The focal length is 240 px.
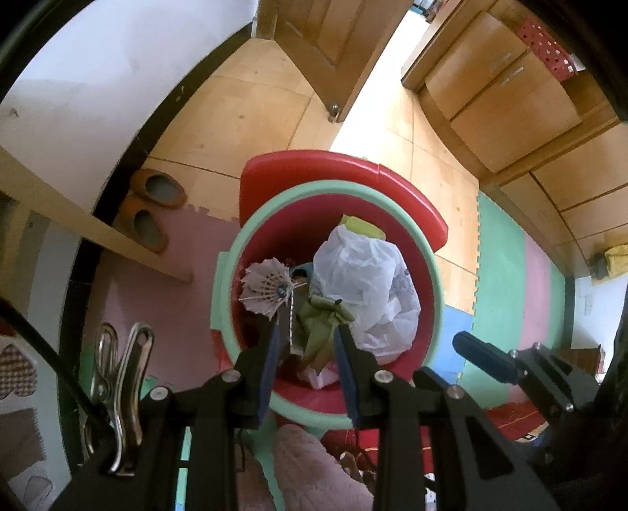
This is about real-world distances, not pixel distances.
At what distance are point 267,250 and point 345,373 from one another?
0.203m

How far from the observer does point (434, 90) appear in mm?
820

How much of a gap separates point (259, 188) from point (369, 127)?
0.862 m

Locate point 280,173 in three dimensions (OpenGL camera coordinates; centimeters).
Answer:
(-2.5, 10.0, -24.0)

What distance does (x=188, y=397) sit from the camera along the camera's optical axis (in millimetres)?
67

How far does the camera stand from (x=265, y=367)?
0.086 m

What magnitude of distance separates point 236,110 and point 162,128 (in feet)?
0.972

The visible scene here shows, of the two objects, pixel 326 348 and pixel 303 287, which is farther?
pixel 303 287

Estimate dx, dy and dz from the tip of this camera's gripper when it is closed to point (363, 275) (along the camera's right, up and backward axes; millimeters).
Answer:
(61, 28, -109)

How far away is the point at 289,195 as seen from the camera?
0.224m

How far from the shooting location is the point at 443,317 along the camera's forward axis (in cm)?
23.8

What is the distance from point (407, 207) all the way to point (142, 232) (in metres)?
0.695

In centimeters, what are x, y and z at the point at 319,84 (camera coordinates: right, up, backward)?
(6.6, 77.3, -79.2)

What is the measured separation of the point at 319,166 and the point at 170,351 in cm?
64.8

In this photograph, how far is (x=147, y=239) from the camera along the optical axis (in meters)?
0.601

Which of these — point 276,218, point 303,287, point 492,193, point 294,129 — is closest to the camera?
point 276,218

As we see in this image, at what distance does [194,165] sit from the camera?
695 mm

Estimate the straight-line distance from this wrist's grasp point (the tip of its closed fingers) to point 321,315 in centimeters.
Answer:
12.6

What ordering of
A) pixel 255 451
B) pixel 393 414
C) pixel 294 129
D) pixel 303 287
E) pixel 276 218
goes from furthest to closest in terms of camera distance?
1. pixel 294 129
2. pixel 255 451
3. pixel 303 287
4. pixel 276 218
5. pixel 393 414

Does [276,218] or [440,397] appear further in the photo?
[276,218]

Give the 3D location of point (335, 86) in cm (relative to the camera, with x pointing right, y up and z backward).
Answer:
(12.2, 68.6, -71.2)

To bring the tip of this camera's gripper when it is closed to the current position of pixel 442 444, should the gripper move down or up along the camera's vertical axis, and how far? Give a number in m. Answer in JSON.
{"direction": "down", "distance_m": 0.019}

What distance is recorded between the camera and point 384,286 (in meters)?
0.229

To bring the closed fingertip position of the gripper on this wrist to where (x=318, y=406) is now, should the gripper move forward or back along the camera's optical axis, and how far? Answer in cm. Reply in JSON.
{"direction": "forward", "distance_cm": 7.8}

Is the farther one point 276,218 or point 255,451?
point 255,451

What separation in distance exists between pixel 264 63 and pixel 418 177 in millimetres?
908

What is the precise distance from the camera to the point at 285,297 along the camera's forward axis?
0.821 feet
